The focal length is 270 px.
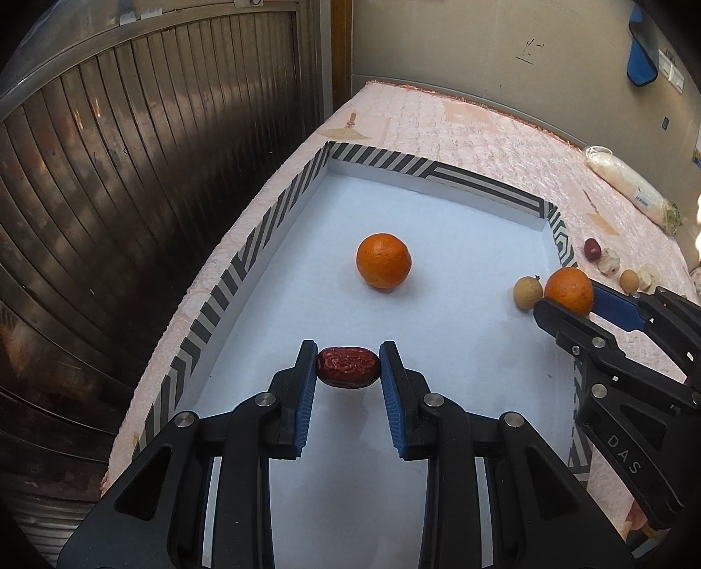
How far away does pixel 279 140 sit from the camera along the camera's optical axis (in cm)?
48.0

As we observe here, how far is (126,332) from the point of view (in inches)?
9.35

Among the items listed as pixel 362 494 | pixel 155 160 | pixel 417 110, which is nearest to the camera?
pixel 362 494

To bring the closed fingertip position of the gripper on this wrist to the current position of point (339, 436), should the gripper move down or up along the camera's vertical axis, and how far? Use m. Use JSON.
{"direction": "down", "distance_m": 0.042}

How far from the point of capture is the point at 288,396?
3.12 inches

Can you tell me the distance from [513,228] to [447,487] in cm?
23.2

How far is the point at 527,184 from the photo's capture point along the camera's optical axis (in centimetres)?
26.5

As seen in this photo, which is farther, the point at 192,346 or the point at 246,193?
the point at 246,193

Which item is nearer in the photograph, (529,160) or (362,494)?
(362,494)

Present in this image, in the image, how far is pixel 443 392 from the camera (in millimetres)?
135

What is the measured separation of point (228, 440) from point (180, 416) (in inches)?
0.80

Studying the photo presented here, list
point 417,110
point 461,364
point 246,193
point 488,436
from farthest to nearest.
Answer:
point 246,193, point 417,110, point 461,364, point 488,436

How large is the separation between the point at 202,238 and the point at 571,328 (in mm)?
425

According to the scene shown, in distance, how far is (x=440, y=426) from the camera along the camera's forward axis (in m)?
0.07

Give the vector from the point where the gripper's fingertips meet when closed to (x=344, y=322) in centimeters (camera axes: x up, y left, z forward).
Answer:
(1.3, 0.1, 2.8)

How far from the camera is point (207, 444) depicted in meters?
0.06

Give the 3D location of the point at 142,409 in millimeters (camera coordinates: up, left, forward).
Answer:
(-79, 130, 122)

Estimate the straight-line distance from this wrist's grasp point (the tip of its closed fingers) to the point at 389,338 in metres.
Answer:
0.03

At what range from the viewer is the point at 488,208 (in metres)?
0.22

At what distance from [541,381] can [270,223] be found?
0.680 feet

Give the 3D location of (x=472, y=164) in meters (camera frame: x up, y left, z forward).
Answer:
(0.146, -0.152, 0.276)

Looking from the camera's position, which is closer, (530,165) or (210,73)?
(210,73)

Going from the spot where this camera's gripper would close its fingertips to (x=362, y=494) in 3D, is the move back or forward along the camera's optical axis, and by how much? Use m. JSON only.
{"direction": "back", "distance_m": 0.026}

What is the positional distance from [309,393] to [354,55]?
0.81 metres

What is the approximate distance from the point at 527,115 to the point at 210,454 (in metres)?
0.87

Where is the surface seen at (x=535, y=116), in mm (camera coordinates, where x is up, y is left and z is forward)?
(472, -524, 498)

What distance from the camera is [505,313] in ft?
0.53
